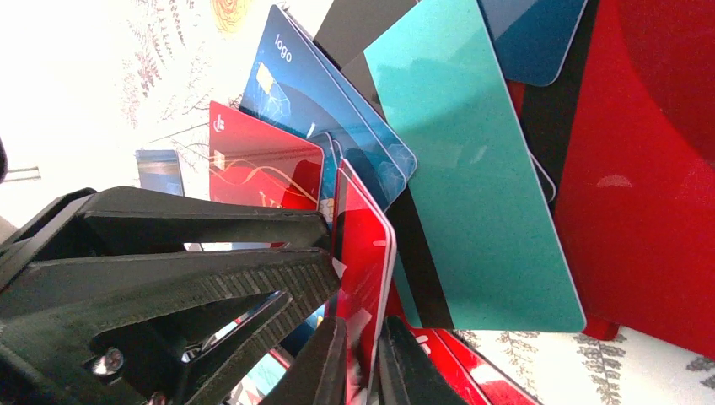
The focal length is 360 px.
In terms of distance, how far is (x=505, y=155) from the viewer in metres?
0.08

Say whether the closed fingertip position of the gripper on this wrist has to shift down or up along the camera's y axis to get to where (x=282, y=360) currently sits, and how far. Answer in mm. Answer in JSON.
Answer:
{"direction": "down", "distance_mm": 42}

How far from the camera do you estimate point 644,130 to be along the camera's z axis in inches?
2.57

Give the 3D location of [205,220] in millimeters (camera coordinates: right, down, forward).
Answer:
(-50, 5, 118)

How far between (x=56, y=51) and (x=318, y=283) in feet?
1.63

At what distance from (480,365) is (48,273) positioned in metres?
0.12

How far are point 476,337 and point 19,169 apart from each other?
3.346 ft

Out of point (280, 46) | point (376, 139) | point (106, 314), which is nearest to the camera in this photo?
point (106, 314)

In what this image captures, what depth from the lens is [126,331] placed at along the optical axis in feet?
0.33

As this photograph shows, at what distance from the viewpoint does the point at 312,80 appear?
0.12 metres

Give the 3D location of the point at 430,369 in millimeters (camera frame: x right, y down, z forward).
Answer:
(13, 29, 63)

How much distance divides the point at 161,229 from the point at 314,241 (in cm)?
5.0

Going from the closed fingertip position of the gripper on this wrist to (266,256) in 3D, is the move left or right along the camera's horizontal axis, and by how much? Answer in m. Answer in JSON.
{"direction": "left", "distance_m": 0.028}

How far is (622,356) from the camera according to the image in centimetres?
7.8

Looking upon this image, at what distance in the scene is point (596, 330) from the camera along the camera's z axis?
7.9 centimetres

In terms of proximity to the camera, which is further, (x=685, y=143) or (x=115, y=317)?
(x=115, y=317)

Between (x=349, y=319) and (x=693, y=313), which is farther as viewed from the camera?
(x=349, y=319)

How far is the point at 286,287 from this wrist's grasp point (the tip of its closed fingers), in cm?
2.6

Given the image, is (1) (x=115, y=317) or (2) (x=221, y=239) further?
(2) (x=221, y=239)

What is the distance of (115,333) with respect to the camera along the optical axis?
9.7 centimetres

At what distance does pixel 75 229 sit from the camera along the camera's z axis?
4.45 inches

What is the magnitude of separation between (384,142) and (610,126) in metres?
0.06

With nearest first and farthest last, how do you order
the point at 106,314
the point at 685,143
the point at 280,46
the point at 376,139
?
the point at 685,143, the point at 106,314, the point at 376,139, the point at 280,46

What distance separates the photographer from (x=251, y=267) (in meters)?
0.10

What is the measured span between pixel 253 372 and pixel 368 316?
14.9 cm

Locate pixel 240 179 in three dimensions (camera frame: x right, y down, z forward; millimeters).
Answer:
(-55, -12, 167)

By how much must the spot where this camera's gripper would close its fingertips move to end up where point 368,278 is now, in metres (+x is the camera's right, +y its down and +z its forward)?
(0.001, -0.015, 0.000)
